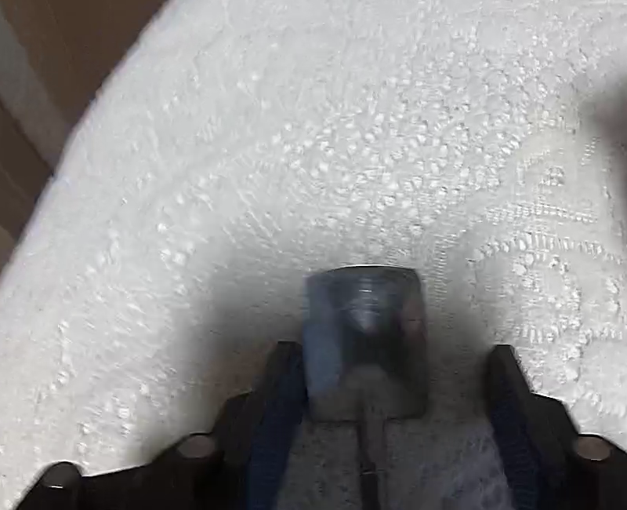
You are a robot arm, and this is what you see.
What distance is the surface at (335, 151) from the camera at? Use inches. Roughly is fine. It's 6in away.
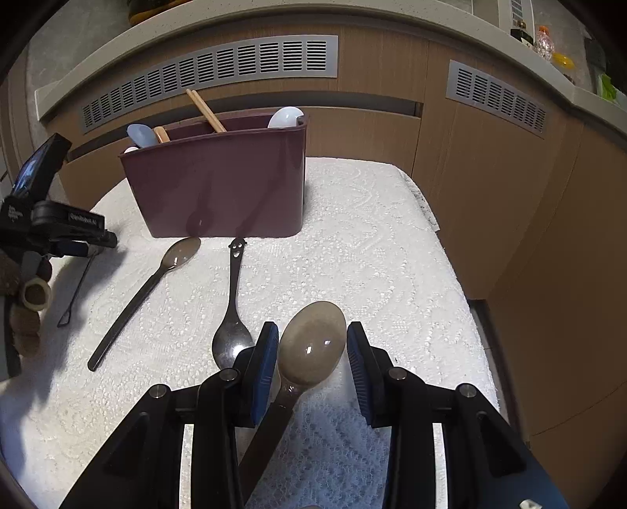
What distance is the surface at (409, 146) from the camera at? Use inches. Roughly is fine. It's 15in away.
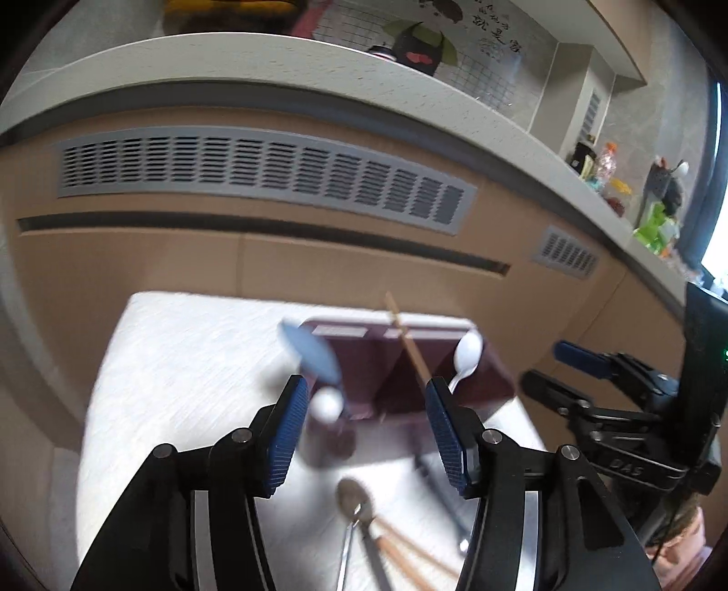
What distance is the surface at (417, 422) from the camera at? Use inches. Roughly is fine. It's 7in away.
